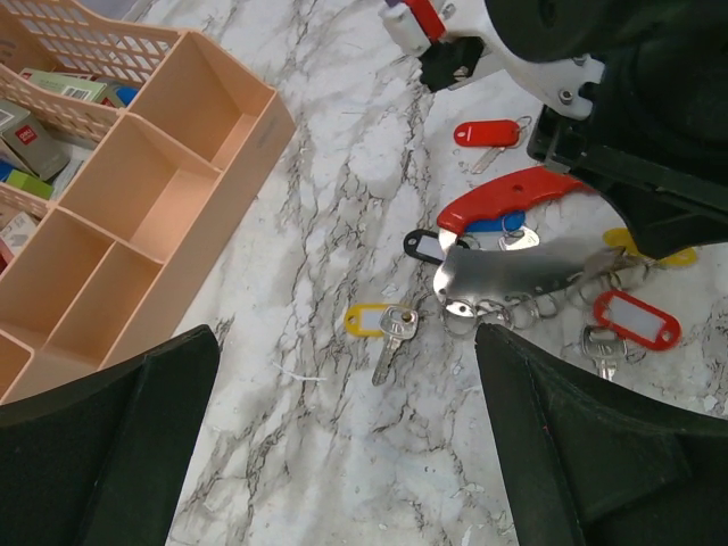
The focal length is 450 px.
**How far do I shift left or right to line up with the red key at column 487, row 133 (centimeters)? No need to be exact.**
Right 10cm.

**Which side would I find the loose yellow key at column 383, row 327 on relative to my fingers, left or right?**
Right.

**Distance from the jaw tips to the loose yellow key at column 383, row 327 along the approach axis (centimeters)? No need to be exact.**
~8cm.

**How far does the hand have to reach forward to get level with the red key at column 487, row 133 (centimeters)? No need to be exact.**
~21cm.

